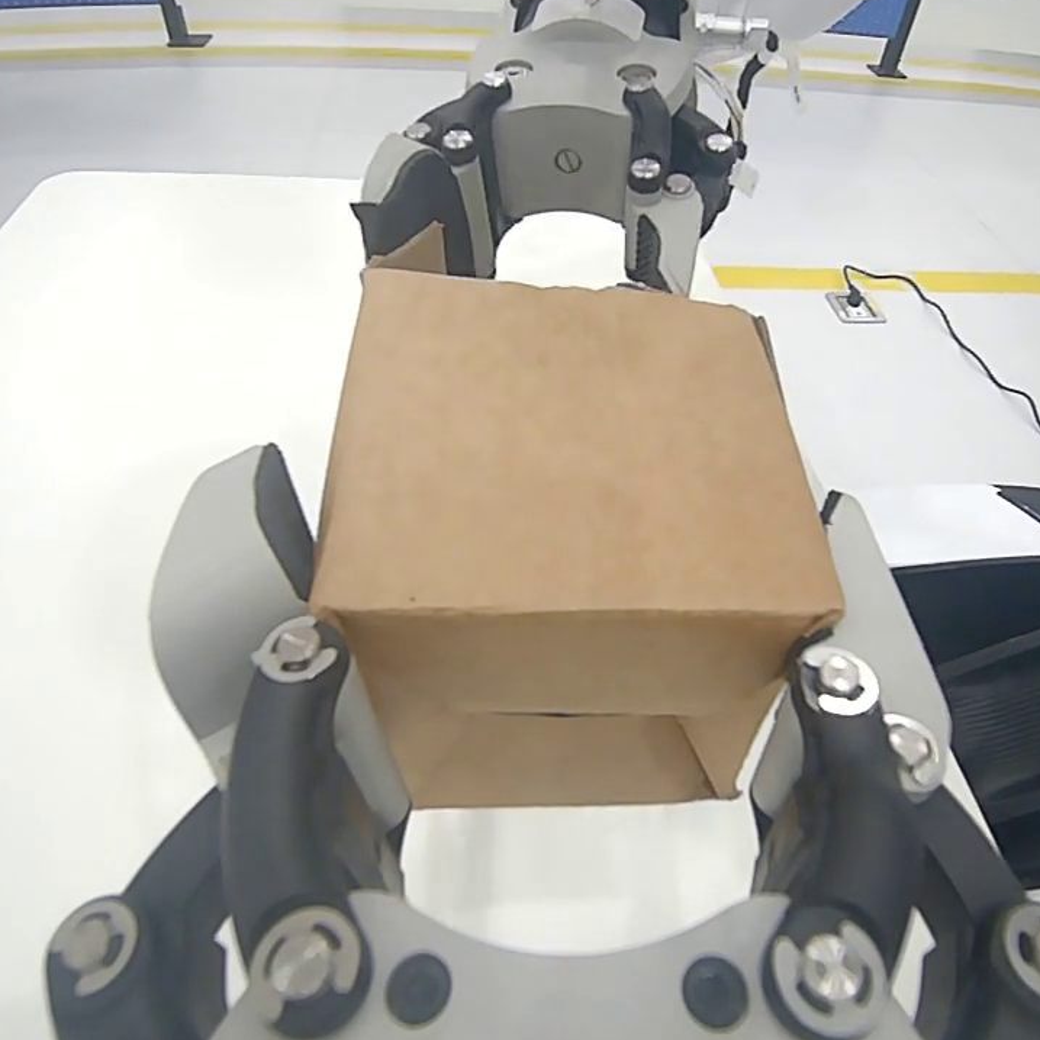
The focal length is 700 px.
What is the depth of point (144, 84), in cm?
232.2
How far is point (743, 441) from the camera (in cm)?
11.3
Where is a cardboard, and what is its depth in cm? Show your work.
Location: (573, 576)
Edge pixels: (320, 530), (836, 574)
Apparent size = sqrt((836 - 320)^2 + (574 - 530)^2) = 518 px
Real size ≈ 7.0 cm
Distance = focal length * real size / apparent size = 700 * 7.0 / 518 = 9.5 cm
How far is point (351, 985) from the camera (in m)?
0.055
